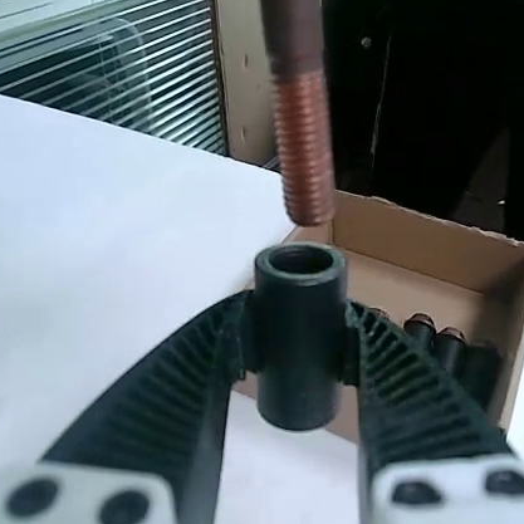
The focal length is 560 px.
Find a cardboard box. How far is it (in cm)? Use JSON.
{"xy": [507, 269], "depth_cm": 38.7}
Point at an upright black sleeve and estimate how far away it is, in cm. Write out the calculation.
Location: (299, 342)
Opposite edges: (287, 244), (310, 430)
Size in pixels = sqrt((310 - 287)^2 + (430 - 244)^2) = 187 px
Real size: about 4.5 cm
Depth = focal length * real size / size in pixels = 560 * 4.5 / 187 = 13.5 cm
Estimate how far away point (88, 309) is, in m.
0.380
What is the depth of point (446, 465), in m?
0.081
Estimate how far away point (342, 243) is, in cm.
43.9
